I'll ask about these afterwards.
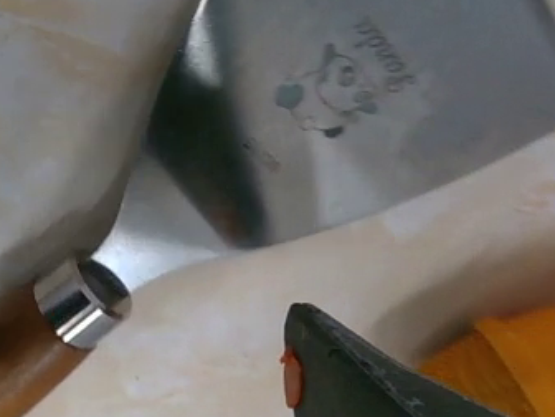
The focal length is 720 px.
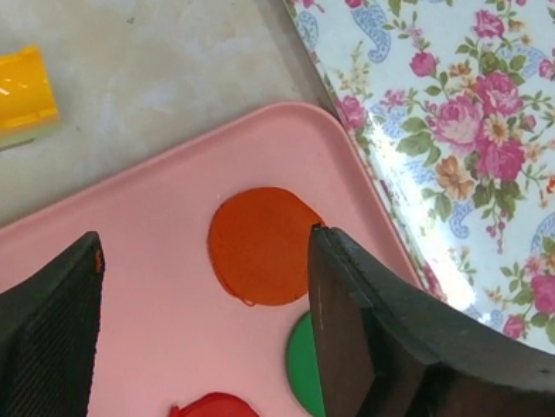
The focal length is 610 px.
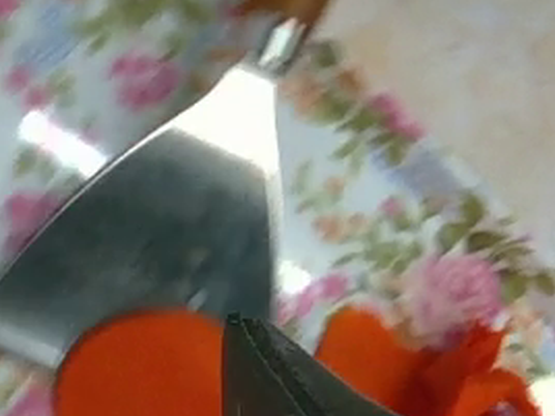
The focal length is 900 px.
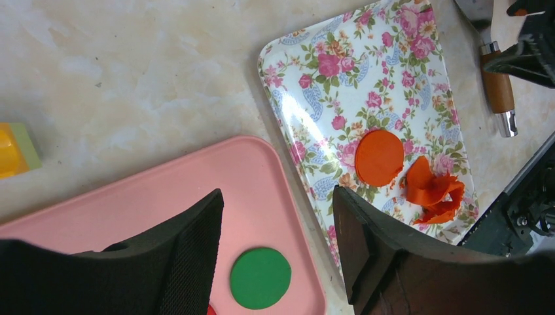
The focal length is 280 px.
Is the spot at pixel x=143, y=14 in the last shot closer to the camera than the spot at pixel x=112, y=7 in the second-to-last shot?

yep

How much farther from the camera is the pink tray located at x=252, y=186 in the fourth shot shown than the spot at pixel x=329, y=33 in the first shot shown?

12.9 centimetres

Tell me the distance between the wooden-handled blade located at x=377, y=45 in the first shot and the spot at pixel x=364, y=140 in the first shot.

2.1 centimetres

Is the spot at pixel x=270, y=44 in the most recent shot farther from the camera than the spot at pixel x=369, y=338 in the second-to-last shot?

nope

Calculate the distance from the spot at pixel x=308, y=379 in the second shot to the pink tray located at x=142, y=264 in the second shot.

10.3 centimetres

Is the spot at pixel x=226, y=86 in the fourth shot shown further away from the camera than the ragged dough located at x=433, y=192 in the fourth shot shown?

nope

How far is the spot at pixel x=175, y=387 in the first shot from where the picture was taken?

19.2 centimetres

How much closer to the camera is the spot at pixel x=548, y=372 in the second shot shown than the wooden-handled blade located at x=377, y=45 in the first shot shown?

6.1 centimetres

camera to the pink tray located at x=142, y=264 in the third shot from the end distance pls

30.3 centimetres

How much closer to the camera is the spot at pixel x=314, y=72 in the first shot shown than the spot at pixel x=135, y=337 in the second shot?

16.4 centimetres

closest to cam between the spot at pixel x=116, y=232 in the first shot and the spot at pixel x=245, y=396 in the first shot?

the spot at pixel x=116, y=232 in the first shot

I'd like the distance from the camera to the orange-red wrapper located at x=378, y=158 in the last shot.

30.7 centimetres

